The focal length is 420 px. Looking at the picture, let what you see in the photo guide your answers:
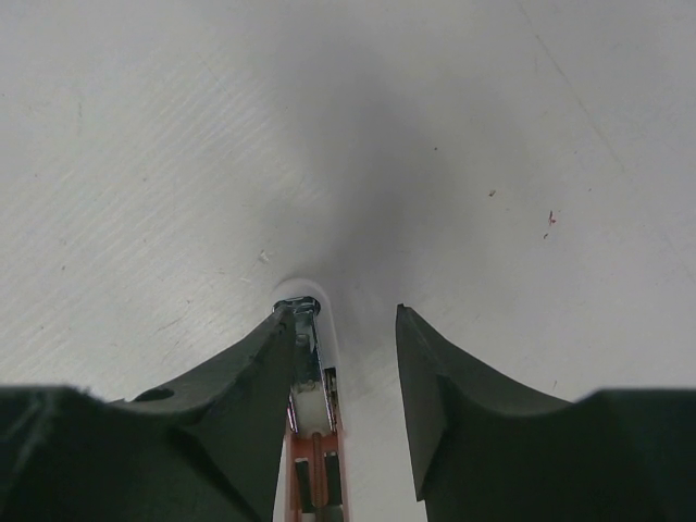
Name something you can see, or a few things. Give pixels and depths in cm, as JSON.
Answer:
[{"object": "stapler", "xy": [317, 364], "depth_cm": 16.8}]

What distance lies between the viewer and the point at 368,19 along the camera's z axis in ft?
0.526

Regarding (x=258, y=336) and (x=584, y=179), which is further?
(x=584, y=179)

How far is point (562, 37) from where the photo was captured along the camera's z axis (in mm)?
163

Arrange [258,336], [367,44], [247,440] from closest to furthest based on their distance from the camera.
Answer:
[247,440], [258,336], [367,44]

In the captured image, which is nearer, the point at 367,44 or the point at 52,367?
the point at 367,44

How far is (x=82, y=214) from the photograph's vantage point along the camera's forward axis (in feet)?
0.561

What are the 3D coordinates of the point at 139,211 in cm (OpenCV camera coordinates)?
(-8.5, -2.1, 17.1)

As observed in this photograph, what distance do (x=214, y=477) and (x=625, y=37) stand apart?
0.203 meters

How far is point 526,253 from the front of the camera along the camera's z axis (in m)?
0.178

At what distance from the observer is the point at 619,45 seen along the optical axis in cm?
16.4

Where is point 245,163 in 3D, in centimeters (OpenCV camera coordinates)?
(-4.2, -4.0, 16.9)

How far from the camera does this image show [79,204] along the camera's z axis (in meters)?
0.170

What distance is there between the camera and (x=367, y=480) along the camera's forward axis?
0.642 ft

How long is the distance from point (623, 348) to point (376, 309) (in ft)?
0.368

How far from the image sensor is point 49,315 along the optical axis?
7.01 inches

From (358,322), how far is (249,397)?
0.338 feet

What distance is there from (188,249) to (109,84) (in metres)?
0.070
